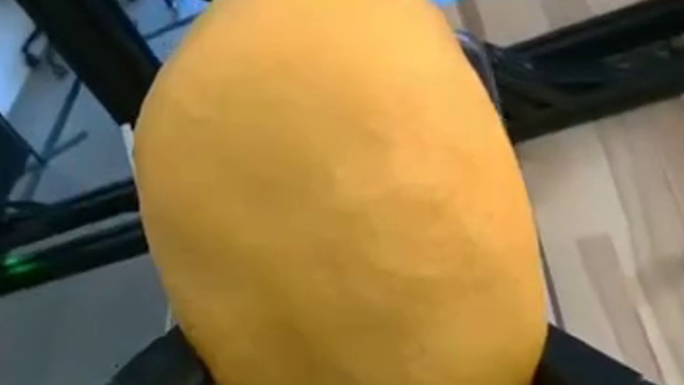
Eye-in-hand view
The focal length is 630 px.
- Out of the point at <288, 86> and the point at <22, 226>, which is closer in? Use a full sentence.
- Of the point at <288, 86> and the point at <22, 226>, nearest the camera position is the point at <288, 86>.
- How far off is the point at <238, 191> from whoever took this picture, in centimeters? Use a full sentence.
- The estimated depth of the point at <238, 191> from the camera is 7.7 cm.
- Range to the point at <648, 115>, in centimeters? Use a full sentence.
- The distance from the camera to the point at <648, 115> is 37.3 cm.
- Estimate how far the point at <560, 282> lies from the point at <22, 226> in the physical scene. (Unit: centimeters) Use a full sentence.
- From the point at <22, 226> to the point at <560, 282> it is 42.5 cm.
